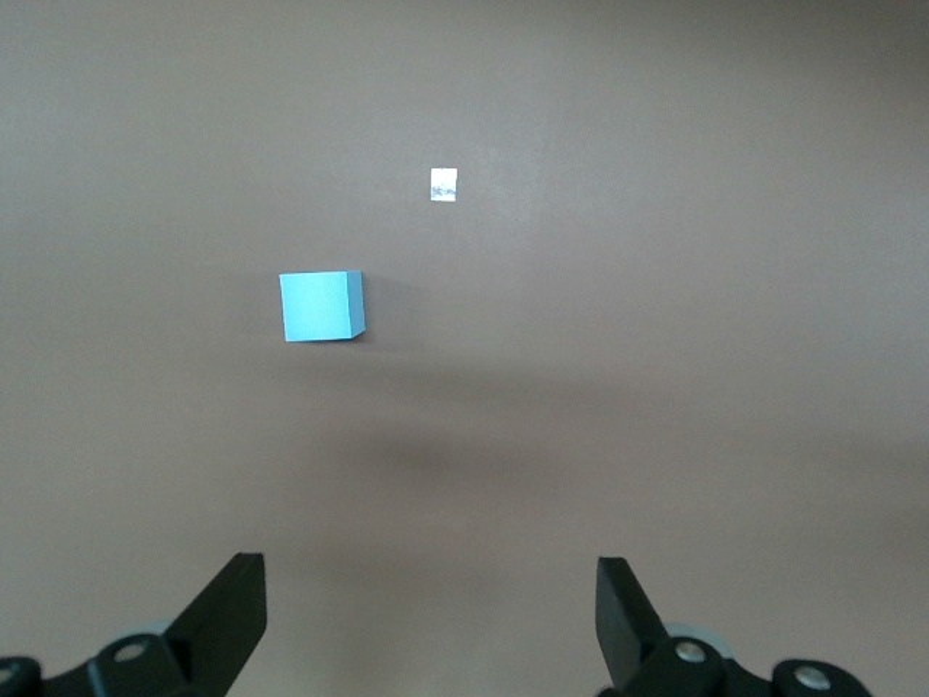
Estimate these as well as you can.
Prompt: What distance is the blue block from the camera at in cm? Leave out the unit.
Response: 50

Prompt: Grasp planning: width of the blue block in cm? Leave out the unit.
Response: 7

